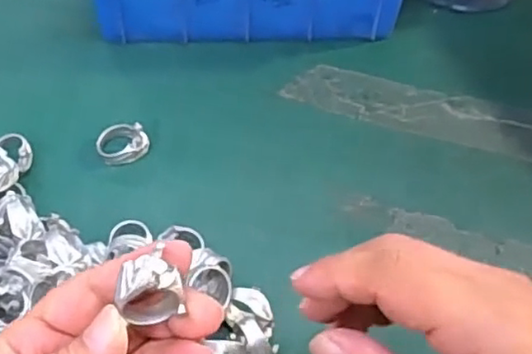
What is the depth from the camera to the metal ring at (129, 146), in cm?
39.2
